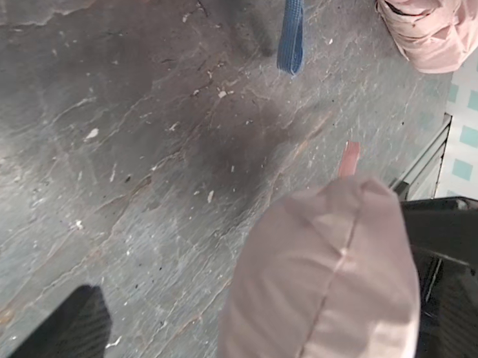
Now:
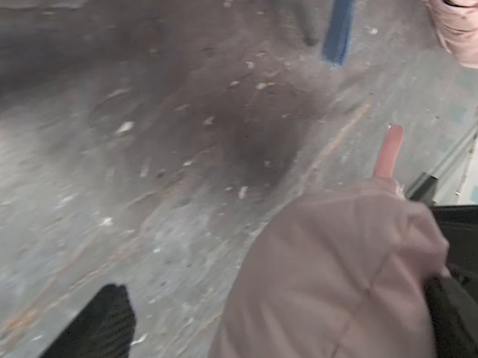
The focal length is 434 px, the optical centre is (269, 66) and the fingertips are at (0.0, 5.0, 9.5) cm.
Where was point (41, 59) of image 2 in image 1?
[11, 72]
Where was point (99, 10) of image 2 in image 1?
[63, 27]
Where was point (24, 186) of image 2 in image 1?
out of view
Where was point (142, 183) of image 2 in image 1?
[110, 187]
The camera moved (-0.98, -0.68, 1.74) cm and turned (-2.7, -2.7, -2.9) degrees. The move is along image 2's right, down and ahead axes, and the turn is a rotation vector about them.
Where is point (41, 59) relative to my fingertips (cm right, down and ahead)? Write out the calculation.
In image 1: (11, 72)
Lens distortion: small
Without the rotation = (11, 72) rotated by (2.7, 2.7, 2.9) degrees = (38, 39)
Shift in y = 39 - 59 = -20 px
Pixels from centre = 39 - 66 = -27 px
Depth = (focal length * move down - pixels from centre * move ahead) / shift = (434 * (-0.68) - (-27) * 1.74) / (-20) = (-295.12 - (-46.98)) / (-20) = -248.14 / (-20) = 12.4 cm
Right of the camera = (x - centre x) * depth / focal length = (41 - 269) * 12.4 / 434 = -6.5 cm
Down from the camera = (y - centre y) * depth / focal length = (59 - 66) * 12.4 / 434 = -0.2 cm
Offset = (right, down, depth) - fingertips = (-6.5, -0.2, 12.4) - (0.0, 5.0, 9.5) = (-6.5, -5.2, 2.9) cm
Between the fingers? no
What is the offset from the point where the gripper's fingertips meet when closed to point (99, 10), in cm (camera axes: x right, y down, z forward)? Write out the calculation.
In image 1: (63, 27)
Lens distortion: small, but non-square pixels can throw off triangulation
Depth: about 12.7 cm
Right of the camera = (x - centre x) * depth / focal length = (99 - 269) * 12.7 / 434 = -5.0 cm
Down from the camera = (y - centre y) * depth / focal length = (10 - 66) * 12.7 / 434 = -1.6 cm
Offset = (right, down, depth) - fingertips = (-5.0, -1.6, 12.7) - (0.0, 5.0, 9.5) = (-5.0, -6.6, 3.2) cm
Between the fingers? no
